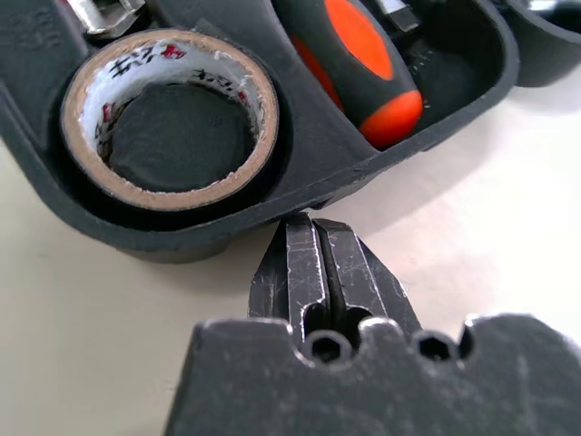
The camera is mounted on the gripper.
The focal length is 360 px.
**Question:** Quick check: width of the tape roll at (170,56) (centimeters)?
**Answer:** 5.4 cm

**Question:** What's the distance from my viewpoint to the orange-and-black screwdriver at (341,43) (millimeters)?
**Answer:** 110 mm

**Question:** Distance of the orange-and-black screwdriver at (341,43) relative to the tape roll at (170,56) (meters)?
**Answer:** 0.052 m

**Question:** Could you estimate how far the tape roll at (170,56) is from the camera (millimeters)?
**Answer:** 105 mm

